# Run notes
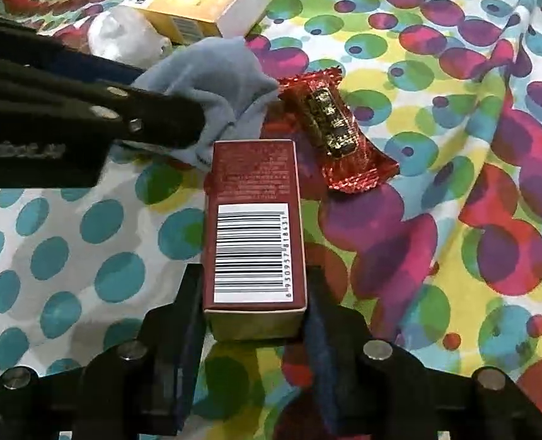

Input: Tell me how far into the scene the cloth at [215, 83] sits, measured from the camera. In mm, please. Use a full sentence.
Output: The distance between the lens and the cloth at [215, 83] is 142 millimetres.
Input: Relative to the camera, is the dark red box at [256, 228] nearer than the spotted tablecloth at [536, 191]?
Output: Yes.
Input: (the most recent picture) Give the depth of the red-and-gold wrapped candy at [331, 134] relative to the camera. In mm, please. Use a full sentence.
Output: The distance between the lens and the red-and-gold wrapped candy at [331, 134] is 149 millimetres.
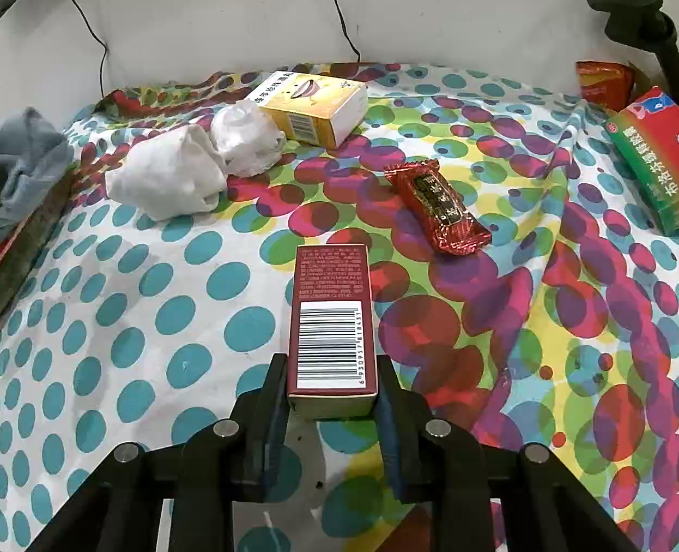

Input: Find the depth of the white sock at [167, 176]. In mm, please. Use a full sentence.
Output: From the viewpoint of this photo, the white sock at [167, 176] is 172 millimetres away.
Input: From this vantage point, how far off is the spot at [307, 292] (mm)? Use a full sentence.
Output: The spot at [307, 292] lies at roughly 119 millimetres from the camera.
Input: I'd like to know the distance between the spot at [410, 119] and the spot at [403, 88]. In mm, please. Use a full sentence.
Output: The direct distance between the spot at [410, 119] and the spot at [403, 88] works out to 62 millimetres.
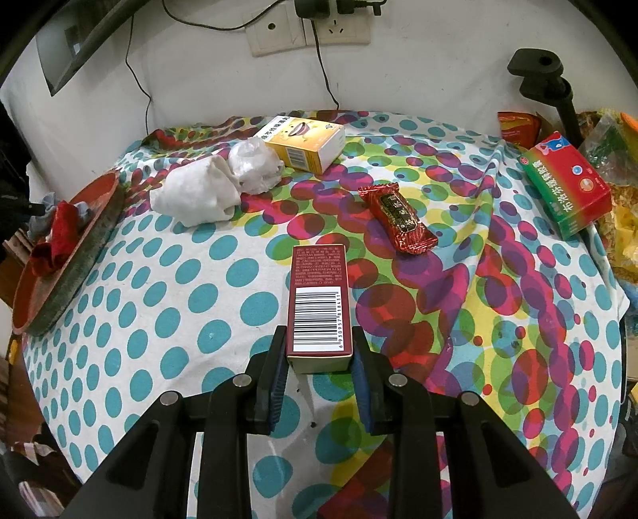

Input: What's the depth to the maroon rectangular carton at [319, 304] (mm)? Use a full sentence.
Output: The maroon rectangular carton at [319, 304] lies at roughly 111 millimetres from the camera.
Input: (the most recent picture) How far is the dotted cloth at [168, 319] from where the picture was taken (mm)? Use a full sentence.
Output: The camera sees the dotted cloth at [168, 319] at a depth of 151 millimetres.
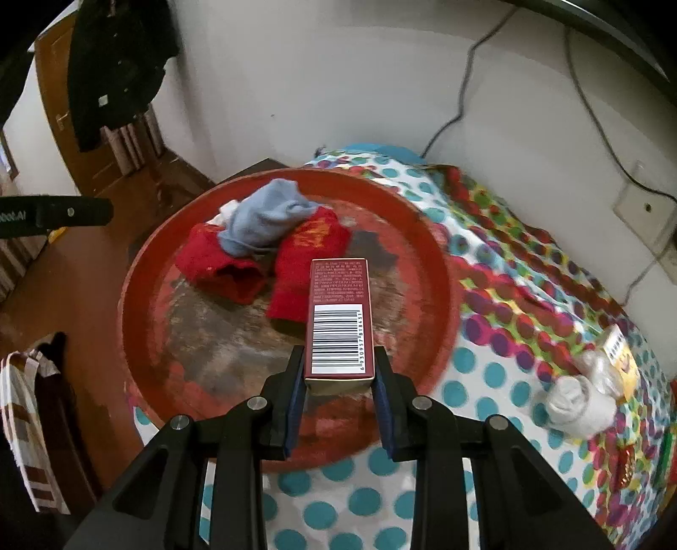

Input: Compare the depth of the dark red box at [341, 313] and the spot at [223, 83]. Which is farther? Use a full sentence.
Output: Ranking the dark red box at [341, 313] and the spot at [223, 83] by depth, the farther comes out as the spot at [223, 83].
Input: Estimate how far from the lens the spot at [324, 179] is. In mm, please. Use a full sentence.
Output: The spot at [324, 179] is at a depth of 312 millimetres.
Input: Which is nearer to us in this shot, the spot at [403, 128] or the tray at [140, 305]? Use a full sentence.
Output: Of the two, the spot at [403, 128] and the tray at [140, 305], the one nearest the camera is the tray at [140, 305].
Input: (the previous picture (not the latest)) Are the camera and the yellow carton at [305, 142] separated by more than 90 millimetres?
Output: Yes.
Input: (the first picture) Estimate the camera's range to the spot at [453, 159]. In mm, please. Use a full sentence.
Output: The spot at [453, 159] appears at a camera distance of 135 millimetres.
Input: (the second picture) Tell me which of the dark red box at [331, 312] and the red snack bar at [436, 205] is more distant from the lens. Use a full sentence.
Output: Between the dark red box at [331, 312] and the red snack bar at [436, 205], the more distant from the lens is the red snack bar.
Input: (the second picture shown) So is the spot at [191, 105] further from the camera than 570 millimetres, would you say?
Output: No.
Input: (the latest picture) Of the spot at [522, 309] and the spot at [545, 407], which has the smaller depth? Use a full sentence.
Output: Between the spot at [545, 407] and the spot at [522, 309], the nearer to the camera turns out to be the spot at [545, 407].
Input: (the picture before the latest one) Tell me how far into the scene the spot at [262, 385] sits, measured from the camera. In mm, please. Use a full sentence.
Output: The camera is separated from the spot at [262, 385] by 77 millimetres.
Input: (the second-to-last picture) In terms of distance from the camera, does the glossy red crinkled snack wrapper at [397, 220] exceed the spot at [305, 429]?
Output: Yes.
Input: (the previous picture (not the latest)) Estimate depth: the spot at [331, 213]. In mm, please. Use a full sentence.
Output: The spot at [331, 213] is at a depth of 188 millimetres.
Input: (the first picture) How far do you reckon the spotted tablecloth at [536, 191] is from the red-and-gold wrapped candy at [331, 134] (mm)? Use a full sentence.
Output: The Euclidean distance from the spotted tablecloth at [536, 191] to the red-and-gold wrapped candy at [331, 134] measures 93 millimetres.
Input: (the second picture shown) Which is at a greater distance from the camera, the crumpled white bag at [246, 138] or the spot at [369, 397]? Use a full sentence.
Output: Between the crumpled white bag at [246, 138] and the spot at [369, 397], the object deeper in the scene is the crumpled white bag at [246, 138].
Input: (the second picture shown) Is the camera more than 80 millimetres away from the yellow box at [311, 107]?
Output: Yes.
